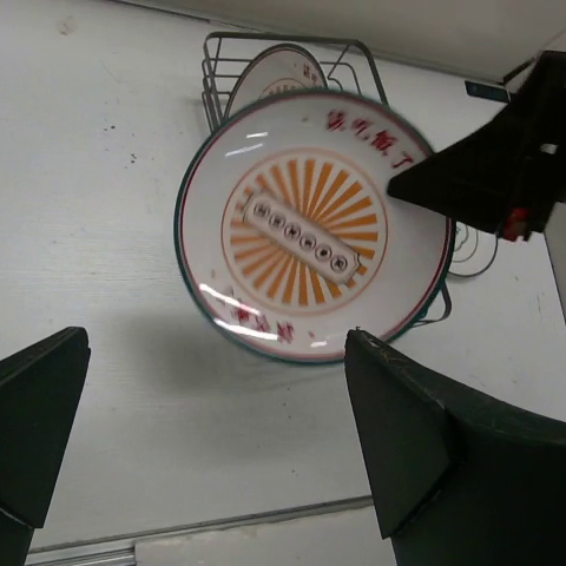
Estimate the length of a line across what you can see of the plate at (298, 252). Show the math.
Physical span: about 16.1 cm
Opposite edges: (181, 266), (397, 200)
Span in pixels = sqrt((397 - 181)^2 + (266 - 200)^2) = 226 px
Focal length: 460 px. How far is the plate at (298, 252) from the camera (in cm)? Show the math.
Distance from the camera = focal length * physical span / span in pixels = 460 * 16.1 / 226 = 32.8 cm
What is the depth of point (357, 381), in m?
0.133
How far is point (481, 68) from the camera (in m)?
0.897
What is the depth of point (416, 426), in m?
0.090
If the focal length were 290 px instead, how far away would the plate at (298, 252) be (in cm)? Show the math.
Distance from the camera = focal length * physical span / span in pixels = 290 * 16.1 / 226 = 20.7 cm
